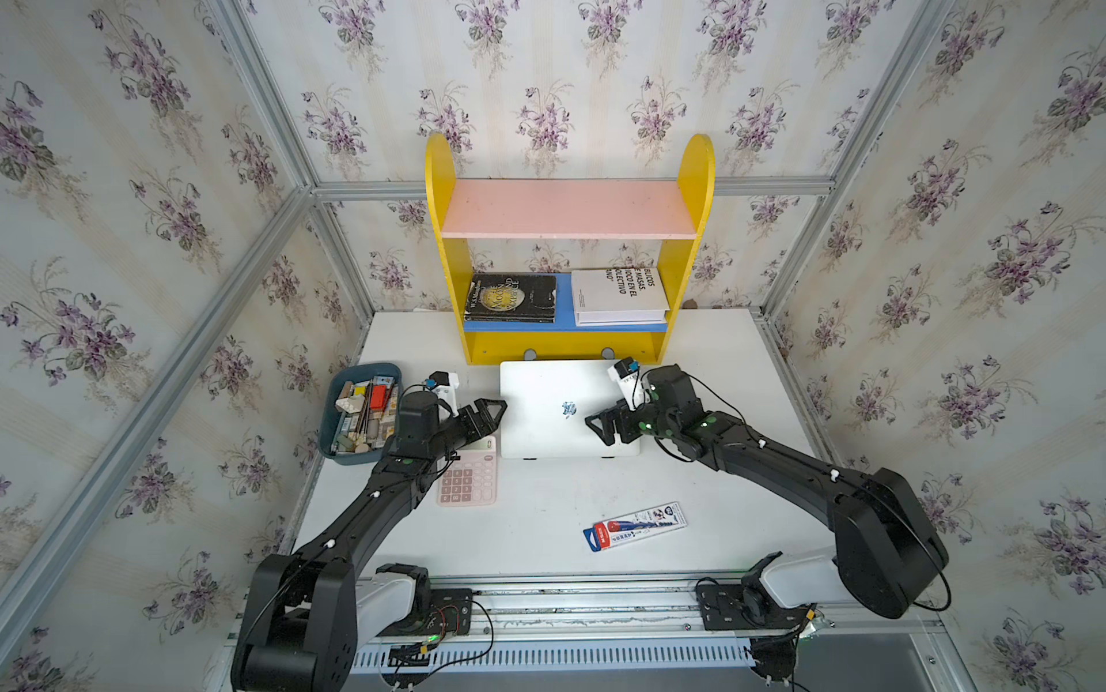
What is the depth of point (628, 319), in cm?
100.8
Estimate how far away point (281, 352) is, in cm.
89.3
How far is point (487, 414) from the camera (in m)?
0.760
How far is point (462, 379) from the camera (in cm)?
107.7
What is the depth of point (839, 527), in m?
0.443
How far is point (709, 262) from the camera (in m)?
1.170
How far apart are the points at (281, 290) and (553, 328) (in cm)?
58.7
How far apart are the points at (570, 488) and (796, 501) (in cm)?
47.3
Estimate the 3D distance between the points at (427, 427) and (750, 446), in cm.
48.0
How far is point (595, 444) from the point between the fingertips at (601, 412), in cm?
7.8
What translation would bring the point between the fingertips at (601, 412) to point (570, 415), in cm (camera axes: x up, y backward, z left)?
-1.6, -6.2, 6.1
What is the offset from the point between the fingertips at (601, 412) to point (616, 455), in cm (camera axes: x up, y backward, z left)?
-10.6, -7.8, -4.1
